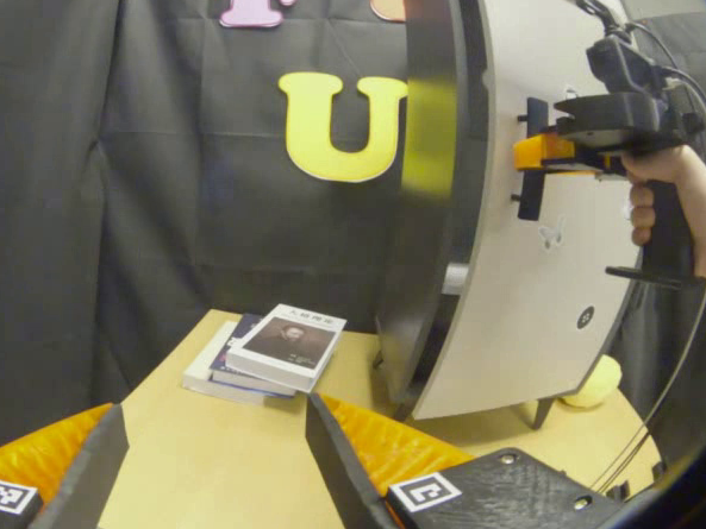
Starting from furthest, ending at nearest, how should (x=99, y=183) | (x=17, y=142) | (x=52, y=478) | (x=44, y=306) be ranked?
(x=99, y=183) > (x=44, y=306) > (x=17, y=142) > (x=52, y=478)

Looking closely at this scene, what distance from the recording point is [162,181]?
888 millimetres

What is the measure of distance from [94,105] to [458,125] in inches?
34.85

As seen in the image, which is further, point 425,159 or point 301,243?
point 301,243

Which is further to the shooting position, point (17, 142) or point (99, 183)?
point (99, 183)

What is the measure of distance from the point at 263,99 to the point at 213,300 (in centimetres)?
65.9

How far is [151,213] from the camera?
2.987ft

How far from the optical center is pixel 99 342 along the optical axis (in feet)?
3.045

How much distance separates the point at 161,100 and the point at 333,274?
0.719 metres

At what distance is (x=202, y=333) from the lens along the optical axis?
90.1cm

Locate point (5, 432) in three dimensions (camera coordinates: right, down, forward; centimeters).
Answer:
(-78.7, 54.0, 56.5)

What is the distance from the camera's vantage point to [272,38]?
870mm

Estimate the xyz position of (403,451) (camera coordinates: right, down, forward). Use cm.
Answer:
(2.4, 7.2, 11.8)

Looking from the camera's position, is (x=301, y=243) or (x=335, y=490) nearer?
(x=335, y=490)

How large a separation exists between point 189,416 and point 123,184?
27.92 inches

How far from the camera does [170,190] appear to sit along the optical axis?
903mm

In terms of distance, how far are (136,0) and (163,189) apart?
0.695 metres

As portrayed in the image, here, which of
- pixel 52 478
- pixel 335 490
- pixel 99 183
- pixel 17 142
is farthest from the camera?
pixel 99 183

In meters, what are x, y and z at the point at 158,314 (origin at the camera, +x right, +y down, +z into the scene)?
(-0.546, 0.177, 0.985)

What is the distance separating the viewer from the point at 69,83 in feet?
2.077

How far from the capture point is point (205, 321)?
0.963 m

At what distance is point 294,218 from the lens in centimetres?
98.1

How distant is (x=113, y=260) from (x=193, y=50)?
73.5 centimetres
